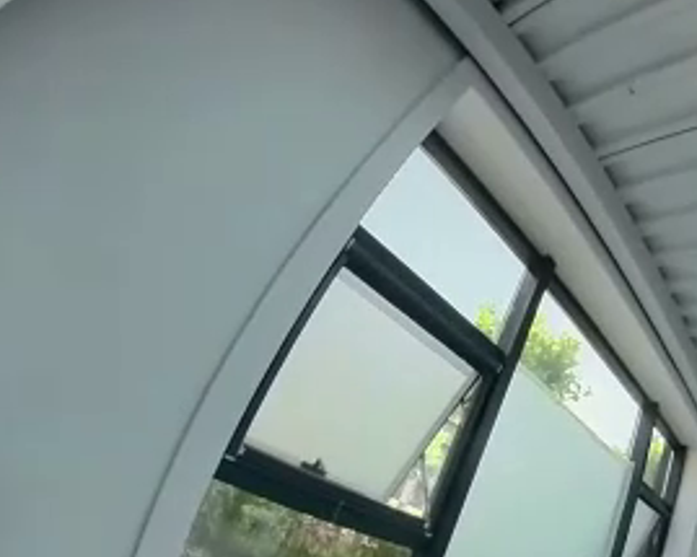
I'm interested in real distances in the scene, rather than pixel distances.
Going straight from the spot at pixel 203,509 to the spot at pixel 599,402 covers 8 ft.
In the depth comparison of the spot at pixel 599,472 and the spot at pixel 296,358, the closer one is the spot at pixel 296,358.
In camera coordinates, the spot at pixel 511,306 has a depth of 6 ft.
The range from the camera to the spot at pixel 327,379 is 5 ft.
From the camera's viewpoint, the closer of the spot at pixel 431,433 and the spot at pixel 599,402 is the spot at pixel 431,433.
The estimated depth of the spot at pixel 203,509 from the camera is 4 ft.
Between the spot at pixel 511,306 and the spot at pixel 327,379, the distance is 3 ft.
